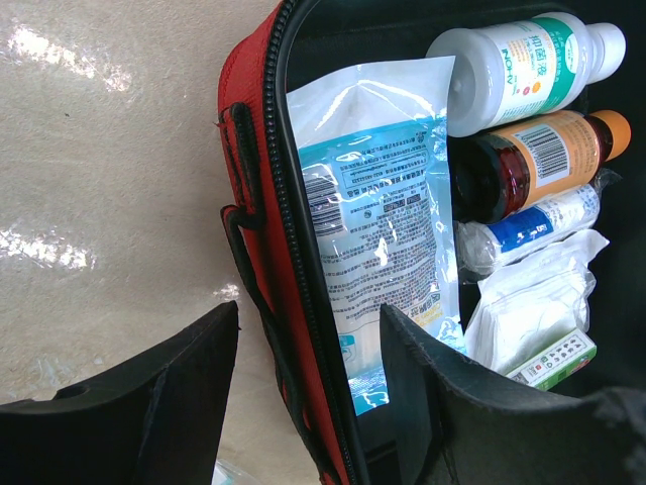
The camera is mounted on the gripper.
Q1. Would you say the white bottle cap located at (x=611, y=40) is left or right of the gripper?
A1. right

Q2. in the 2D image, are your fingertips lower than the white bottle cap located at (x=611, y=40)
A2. yes

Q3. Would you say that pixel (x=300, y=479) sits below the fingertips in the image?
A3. yes

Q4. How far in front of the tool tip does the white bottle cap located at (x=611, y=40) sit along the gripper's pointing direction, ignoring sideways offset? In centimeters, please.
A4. 11.9

